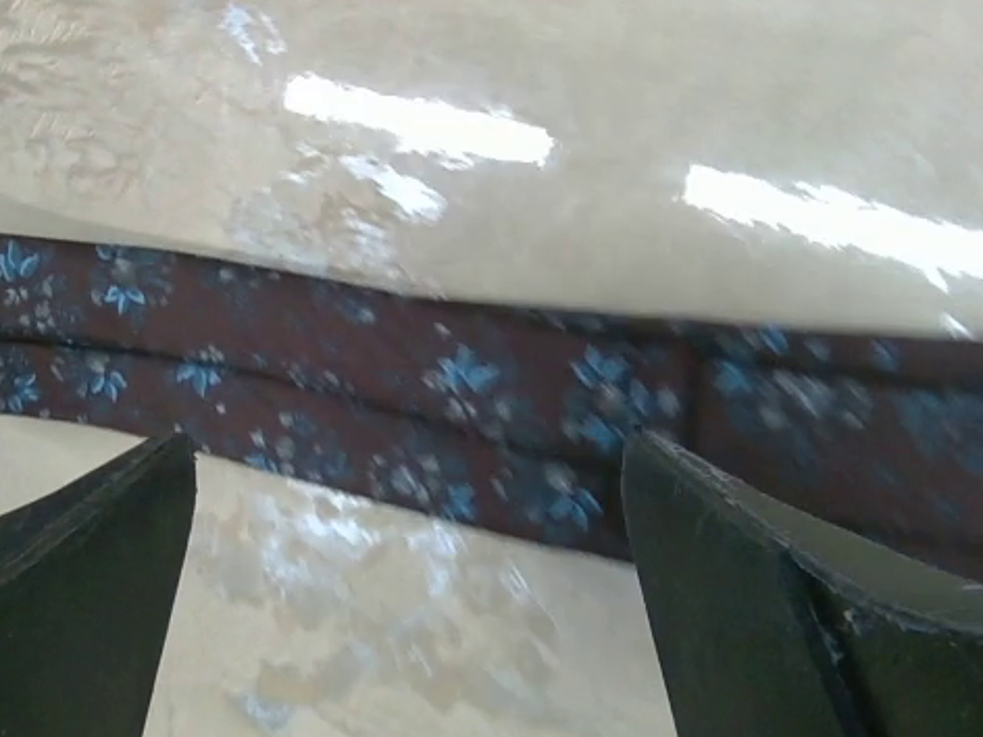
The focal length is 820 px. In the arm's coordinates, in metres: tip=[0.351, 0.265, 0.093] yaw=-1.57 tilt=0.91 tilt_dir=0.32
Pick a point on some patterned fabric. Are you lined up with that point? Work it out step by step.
Patterned fabric: pixel (490, 419)
Going straight down, the gripper lands at: (503, 413)
Gap right in the image ≈ -0.004 m
Gap up in the image ≈ -0.002 m
Image right, in the arm's axes = (cos(yaw), sin(yaw)) = (cos(-1.57), sin(-1.57)) = (0.001, -1.000)
Image up, in the arm's axes = (-sin(yaw), cos(yaw)) = (1.000, 0.001)
Move = gap right × image right + gap up × image up = -0.004 × (0.001, -1.000) + (-0.002) × (1.000, 0.001) = (-0.002, 0.004) m
Goal = tip + move = (0.351, 0.265) + (-0.002, 0.004) = (0.349, 0.269) m
Length of the move = √((-0.002)² + 0.004²) = 0.004 m
Lined up (within 0.02 m)? 0.004 < 0.02, so yes
